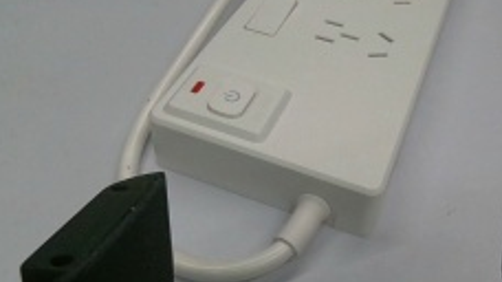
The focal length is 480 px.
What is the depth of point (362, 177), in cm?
15.8
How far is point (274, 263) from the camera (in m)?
0.153
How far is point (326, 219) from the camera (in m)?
0.170
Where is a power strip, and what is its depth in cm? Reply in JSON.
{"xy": [280, 115], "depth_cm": 17.2}
